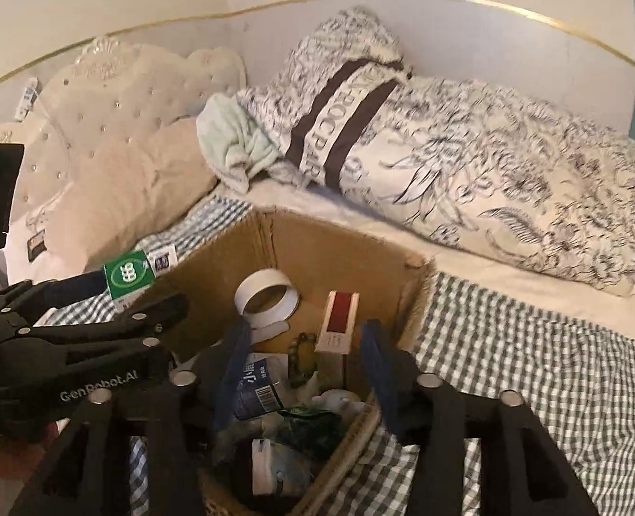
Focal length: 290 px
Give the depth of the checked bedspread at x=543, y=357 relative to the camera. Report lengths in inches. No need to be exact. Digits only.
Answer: 12
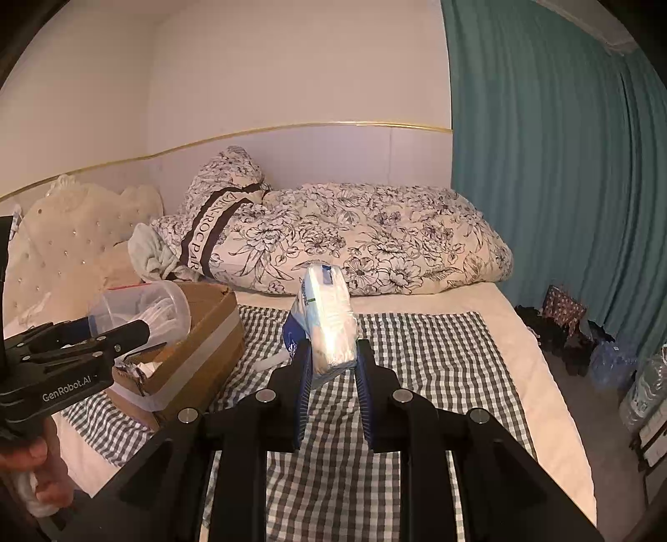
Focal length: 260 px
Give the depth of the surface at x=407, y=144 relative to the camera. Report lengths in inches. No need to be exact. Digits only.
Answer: 46
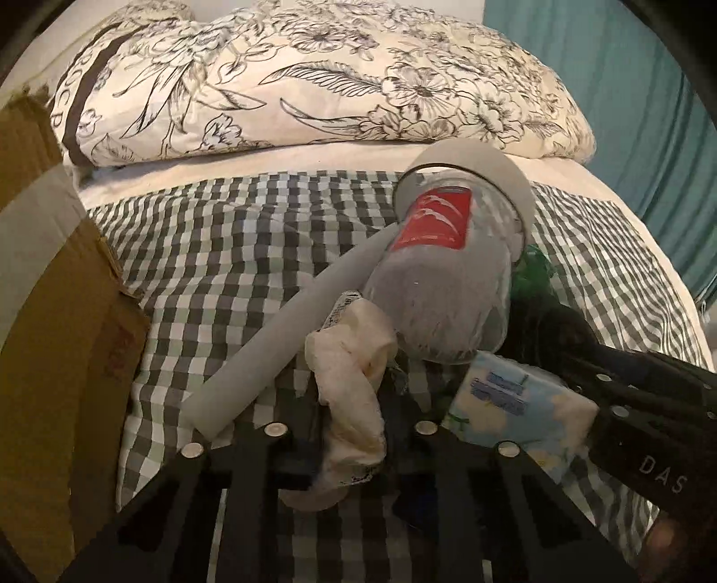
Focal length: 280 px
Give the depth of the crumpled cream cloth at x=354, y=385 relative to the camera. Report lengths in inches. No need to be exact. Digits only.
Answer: 4
